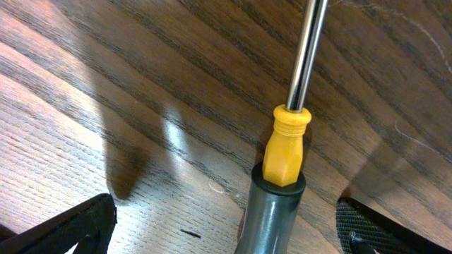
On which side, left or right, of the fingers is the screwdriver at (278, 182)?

right

